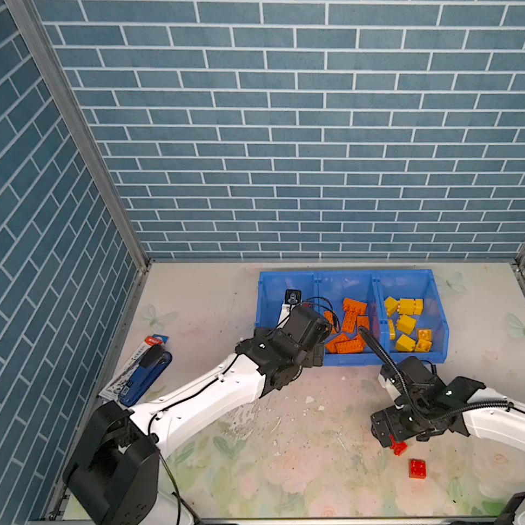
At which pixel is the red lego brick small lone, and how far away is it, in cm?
(418, 469), 83.2 cm
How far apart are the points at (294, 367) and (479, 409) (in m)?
0.28
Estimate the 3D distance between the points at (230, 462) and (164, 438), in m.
0.46
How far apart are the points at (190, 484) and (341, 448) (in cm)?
32.6
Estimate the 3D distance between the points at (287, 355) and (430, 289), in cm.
54.2
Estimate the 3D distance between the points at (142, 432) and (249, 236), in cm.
84.4
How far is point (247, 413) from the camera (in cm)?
93.2
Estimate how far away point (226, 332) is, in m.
1.08
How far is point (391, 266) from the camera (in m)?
1.28
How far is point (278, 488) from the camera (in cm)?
83.1
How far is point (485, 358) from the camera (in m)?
1.04
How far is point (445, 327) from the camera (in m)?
0.95
